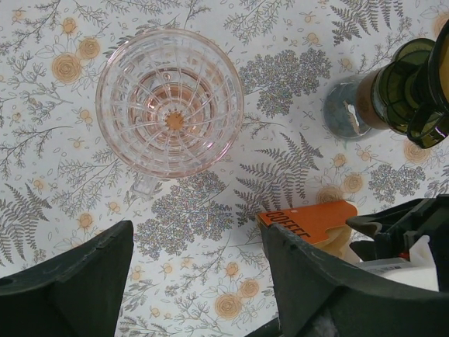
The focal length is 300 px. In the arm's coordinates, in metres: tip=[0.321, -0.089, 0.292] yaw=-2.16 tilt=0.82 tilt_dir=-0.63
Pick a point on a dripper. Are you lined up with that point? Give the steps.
Dripper: at (410, 81)
Where the gripper would land if it went straight down: (191, 193)
Offset right in the image ≈ 0.206 m
Offset up in the image ≈ 0.116 m
Image right, in the arm's axes = (cos(yaw), sin(yaw)) = (cos(-2.16), sin(-2.16)) = (-0.556, -0.831)
Image up, in the arm's axes = (-sin(yaw), cos(yaw)) = (0.831, -0.556)
Move = offset right * image right + offset up * image up = 0.206 * (-0.556, -0.831) + 0.116 * (0.831, -0.556) = (-0.018, -0.236) m
New position = tip + move = (0.321, -0.089) + (-0.018, -0.236) = (0.303, -0.325) m
Length of the move = sqrt((-0.018)^2 + (-0.236)^2) = 0.237 m
Lined up (within 0.02 m)? 0.237 >= 0.02, so no
